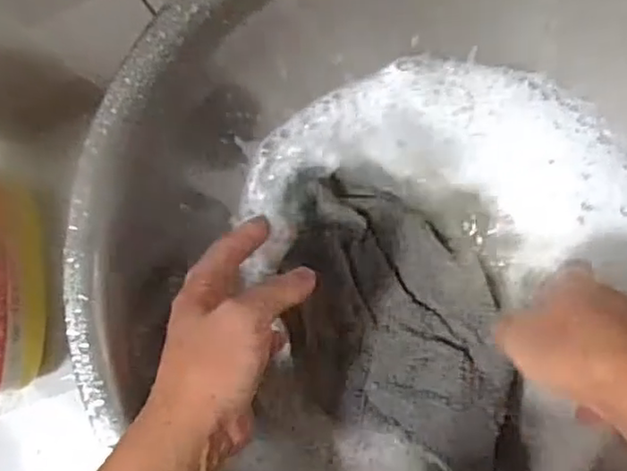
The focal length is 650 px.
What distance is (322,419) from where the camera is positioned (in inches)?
19.84

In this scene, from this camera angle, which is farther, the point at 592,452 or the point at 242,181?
the point at 242,181

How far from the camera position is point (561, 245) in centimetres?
50.0

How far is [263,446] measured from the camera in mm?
497

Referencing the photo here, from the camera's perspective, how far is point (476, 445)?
1.513 ft

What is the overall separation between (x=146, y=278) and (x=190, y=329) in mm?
107

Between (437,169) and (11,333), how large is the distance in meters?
0.349

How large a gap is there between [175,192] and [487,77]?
0.822ft

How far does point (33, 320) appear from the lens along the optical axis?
0.512m

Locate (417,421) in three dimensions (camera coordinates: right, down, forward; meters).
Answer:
(0.080, 0.145, 0.486)

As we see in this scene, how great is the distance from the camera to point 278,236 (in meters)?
0.526

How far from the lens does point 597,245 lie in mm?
498

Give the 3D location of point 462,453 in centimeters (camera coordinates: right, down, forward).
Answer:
(11.2, 16.5, 46.8)

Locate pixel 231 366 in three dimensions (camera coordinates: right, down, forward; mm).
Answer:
(-45, 73, 346)

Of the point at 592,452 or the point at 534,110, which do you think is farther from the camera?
the point at 534,110

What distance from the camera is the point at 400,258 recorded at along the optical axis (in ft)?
1.655

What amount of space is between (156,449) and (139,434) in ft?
0.044

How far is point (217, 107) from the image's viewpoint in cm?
48.5

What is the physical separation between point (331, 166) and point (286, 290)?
0.534 ft

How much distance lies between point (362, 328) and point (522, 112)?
0.202 m
